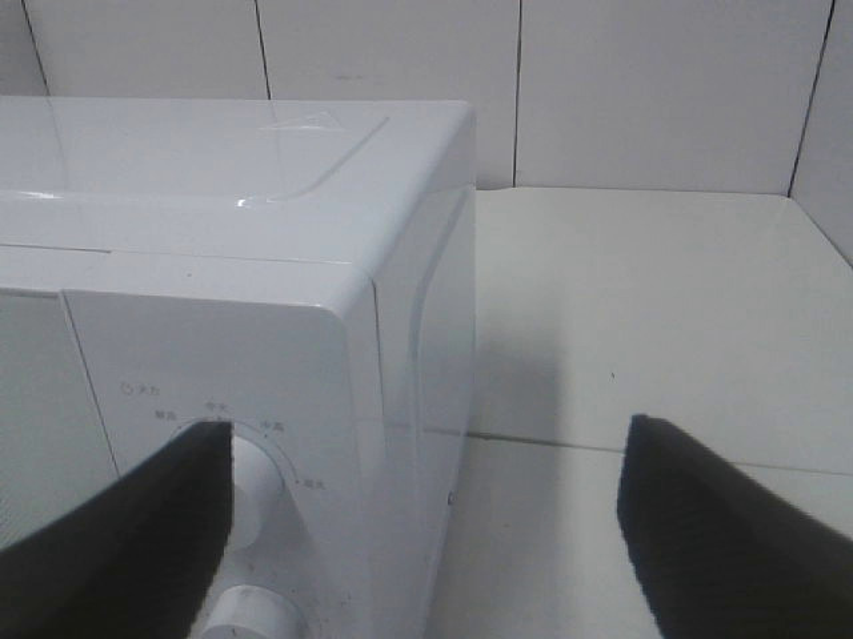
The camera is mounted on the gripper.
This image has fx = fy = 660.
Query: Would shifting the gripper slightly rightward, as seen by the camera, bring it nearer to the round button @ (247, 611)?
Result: no
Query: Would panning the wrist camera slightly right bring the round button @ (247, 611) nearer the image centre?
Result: no
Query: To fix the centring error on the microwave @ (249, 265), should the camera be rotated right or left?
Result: left
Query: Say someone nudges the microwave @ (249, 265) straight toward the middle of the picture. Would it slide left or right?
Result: right
